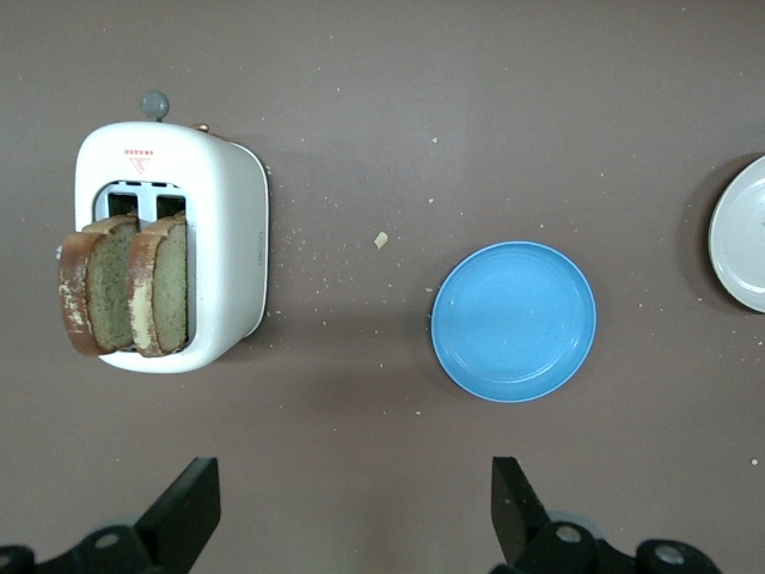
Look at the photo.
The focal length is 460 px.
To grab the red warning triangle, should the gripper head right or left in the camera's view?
left
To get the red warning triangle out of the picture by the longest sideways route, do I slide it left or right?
right
